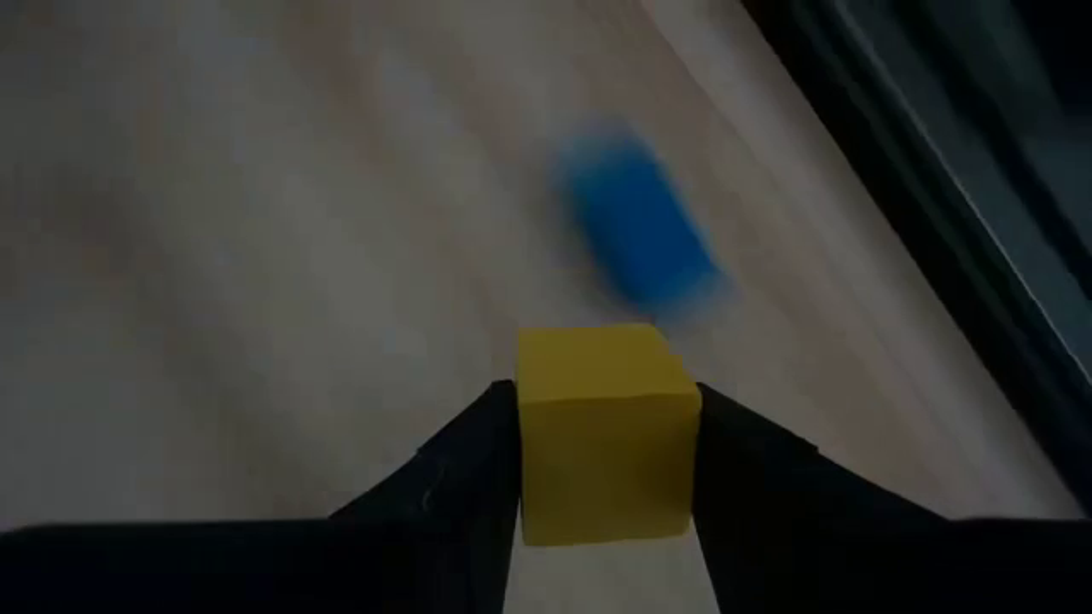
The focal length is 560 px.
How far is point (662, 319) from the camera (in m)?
0.21
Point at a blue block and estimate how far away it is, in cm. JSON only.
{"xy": [650, 253], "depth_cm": 18.2}
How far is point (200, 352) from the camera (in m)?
0.19
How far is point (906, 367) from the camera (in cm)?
22.4
